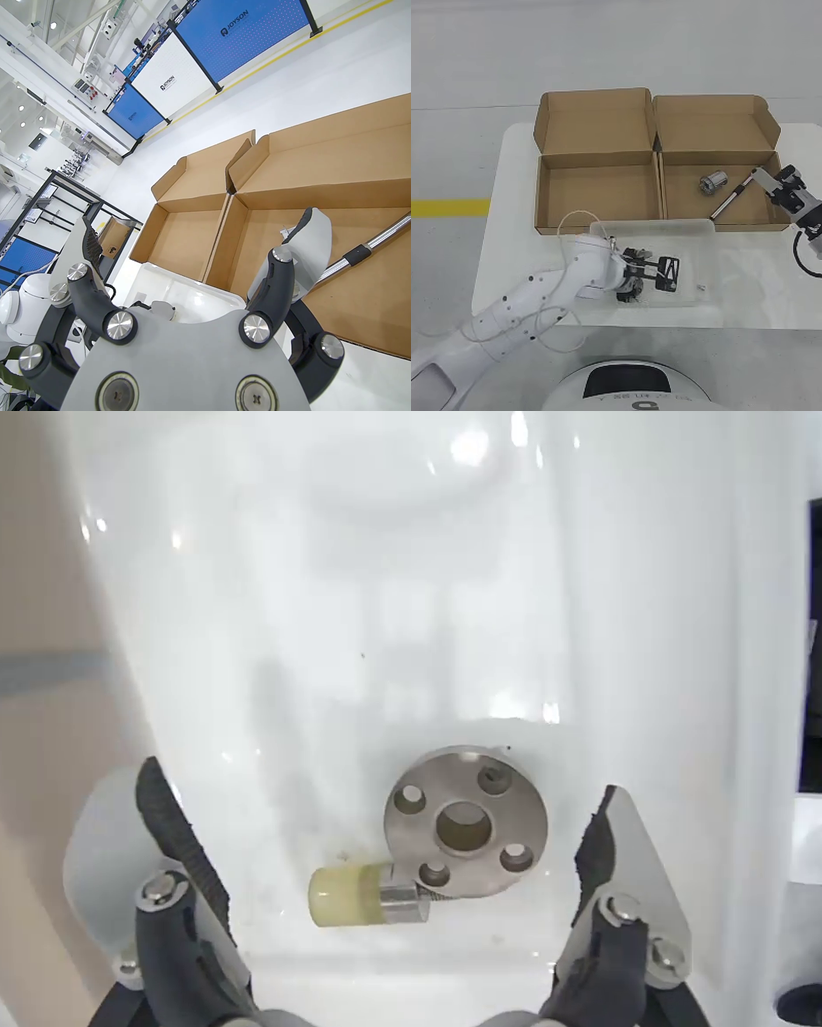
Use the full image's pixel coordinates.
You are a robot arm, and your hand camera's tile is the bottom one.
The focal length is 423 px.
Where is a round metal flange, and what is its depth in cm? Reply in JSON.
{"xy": [465, 832], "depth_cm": 14.9}
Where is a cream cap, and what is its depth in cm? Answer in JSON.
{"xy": [365, 898], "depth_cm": 17.0}
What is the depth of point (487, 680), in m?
0.151
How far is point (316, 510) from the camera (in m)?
0.144
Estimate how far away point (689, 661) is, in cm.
13.5
